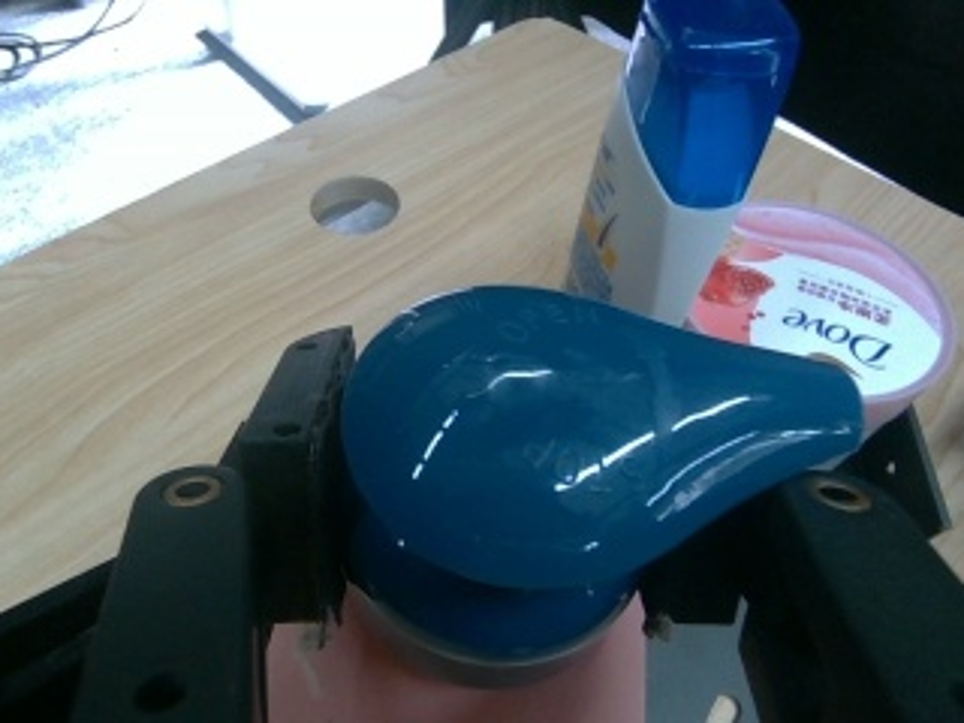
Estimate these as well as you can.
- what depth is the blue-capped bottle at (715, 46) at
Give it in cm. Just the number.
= 15.1
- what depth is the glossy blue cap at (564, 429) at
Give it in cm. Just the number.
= 7.0
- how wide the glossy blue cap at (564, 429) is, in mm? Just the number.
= 33
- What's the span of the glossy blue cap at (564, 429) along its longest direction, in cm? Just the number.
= 4.7
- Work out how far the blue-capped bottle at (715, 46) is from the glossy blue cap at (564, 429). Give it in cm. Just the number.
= 12.6
